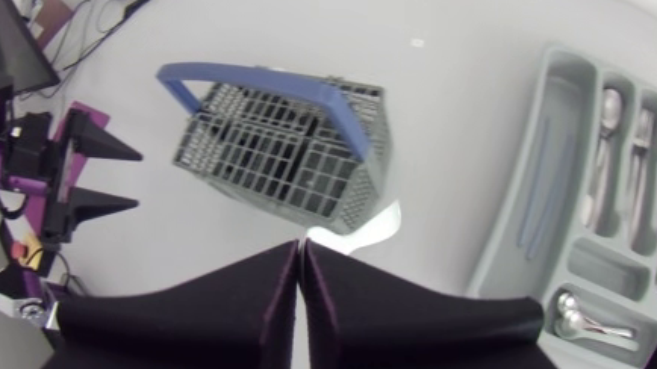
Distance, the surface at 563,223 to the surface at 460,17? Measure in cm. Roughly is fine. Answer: 36
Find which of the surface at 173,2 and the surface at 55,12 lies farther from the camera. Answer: surface at 55,12
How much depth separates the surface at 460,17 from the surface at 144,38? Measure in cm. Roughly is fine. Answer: 25
